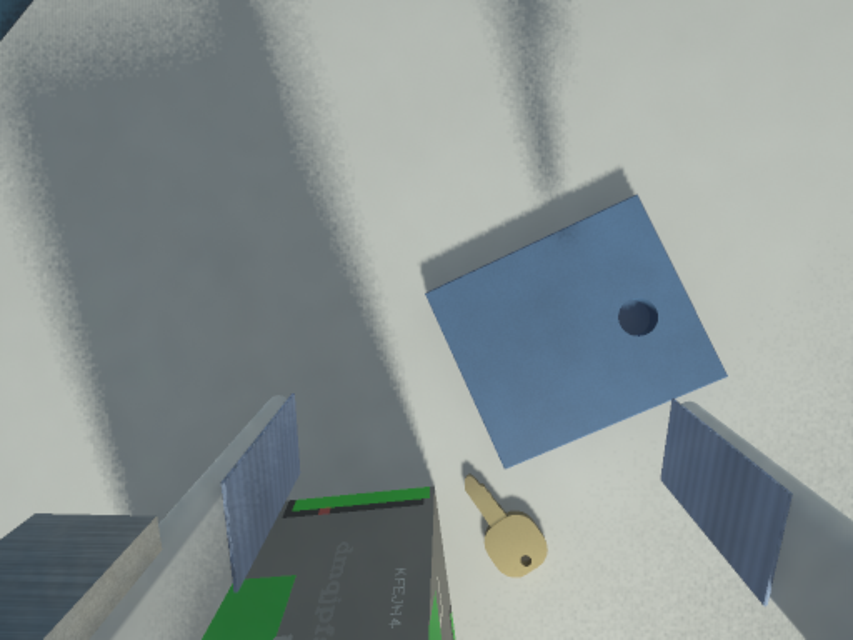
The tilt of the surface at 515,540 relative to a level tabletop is 0°.
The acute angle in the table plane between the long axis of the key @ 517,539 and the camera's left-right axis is 54°.
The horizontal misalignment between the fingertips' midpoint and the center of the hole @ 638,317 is 6.0 cm.
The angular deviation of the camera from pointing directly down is 7°.
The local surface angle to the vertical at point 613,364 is 90°.
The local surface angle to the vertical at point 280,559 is 26°.
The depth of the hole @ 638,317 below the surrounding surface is 0.7 cm.
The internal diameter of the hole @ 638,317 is 1.3 cm.
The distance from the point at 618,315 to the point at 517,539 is 8.7 cm.
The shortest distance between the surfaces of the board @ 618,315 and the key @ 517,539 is 1.0 cm.
